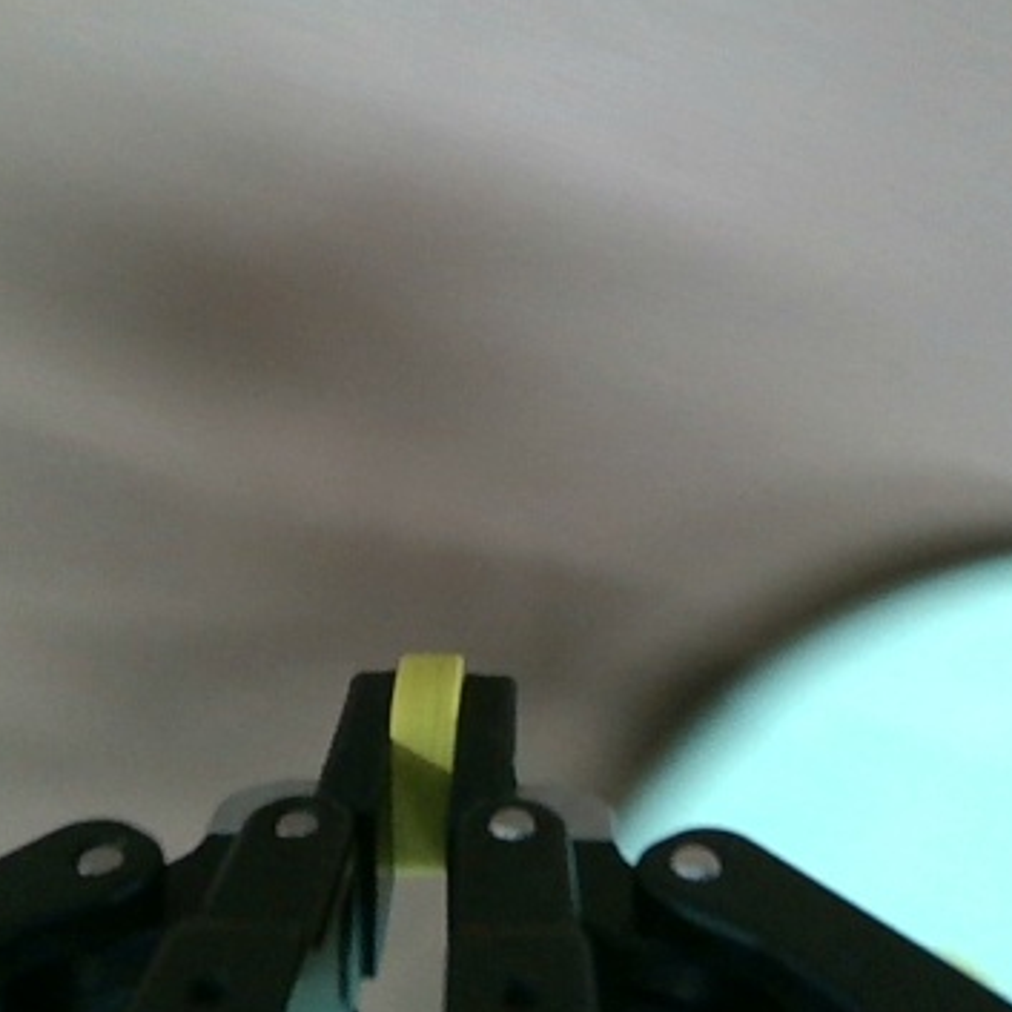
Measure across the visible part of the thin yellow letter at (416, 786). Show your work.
Actual size: about 2.7 cm
Opposite edges: (407, 875), (431, 655)
Size in the image = sqrt((431 - 407)^2 + (875 - 655)^2) = 221 px
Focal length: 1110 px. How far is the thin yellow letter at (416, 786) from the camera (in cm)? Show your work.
Depth = focal length * actual size / size in the image = 1110 * 2.7 / 221 = 13.6 cm
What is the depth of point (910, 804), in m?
0.22
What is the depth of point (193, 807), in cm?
21.3
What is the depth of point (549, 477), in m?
0.21
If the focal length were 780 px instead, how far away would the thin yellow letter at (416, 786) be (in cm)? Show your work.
Depth = focal length * actual size / size in the image = 780 * 2.7 / 221 = 9.5 cm
